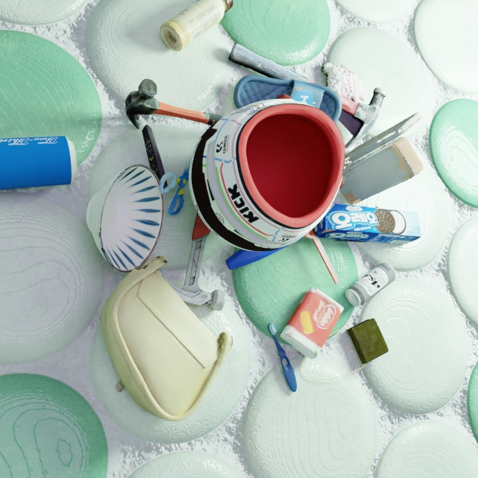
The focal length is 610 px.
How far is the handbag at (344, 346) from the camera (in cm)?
115.4
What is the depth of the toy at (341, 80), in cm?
129.0
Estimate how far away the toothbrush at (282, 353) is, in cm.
110.3
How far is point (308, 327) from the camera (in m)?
1.111
